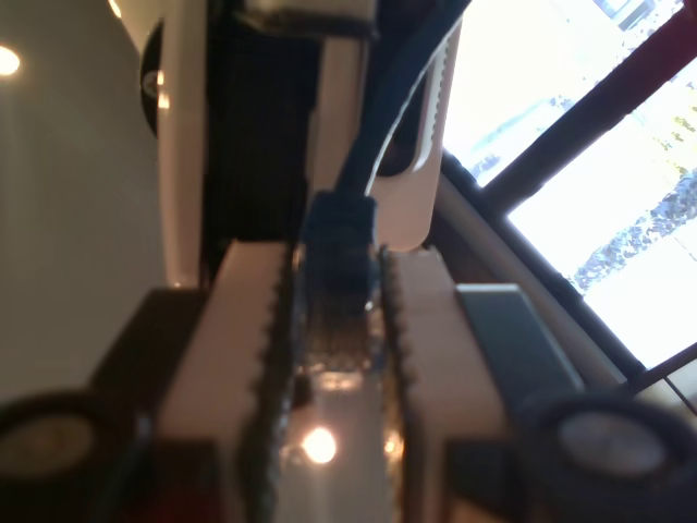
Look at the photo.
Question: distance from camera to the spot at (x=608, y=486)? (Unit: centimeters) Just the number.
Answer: 6.4

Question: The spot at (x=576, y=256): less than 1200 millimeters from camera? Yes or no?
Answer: no

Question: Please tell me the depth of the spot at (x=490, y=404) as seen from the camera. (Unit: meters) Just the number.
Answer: 0.077

